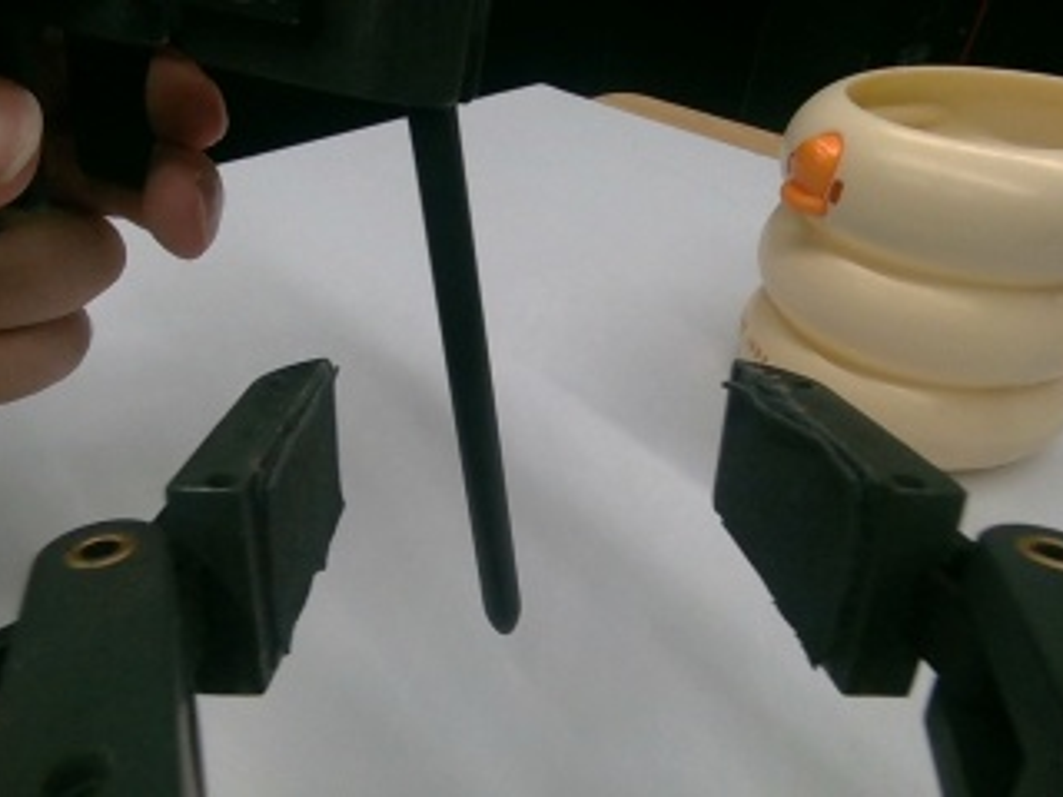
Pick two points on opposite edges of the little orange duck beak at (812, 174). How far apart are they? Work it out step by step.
Physical size ≈ 2.0 cm
Opposite edges: (812, 137), (812, 214)
Size in the image = 214 - 137 = 77 px
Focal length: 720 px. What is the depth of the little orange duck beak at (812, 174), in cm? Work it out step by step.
Distance = focal length · physical size / size in the image = 720 · 2.0 / 77 = 18.7 cm
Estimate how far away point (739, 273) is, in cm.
32.8
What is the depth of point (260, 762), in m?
0.155
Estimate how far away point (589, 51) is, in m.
1.226
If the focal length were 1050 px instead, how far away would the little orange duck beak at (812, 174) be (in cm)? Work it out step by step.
Distance = focal length · physical size / size in the image = 1050 · 2.0 / 77 = 27.3 cm
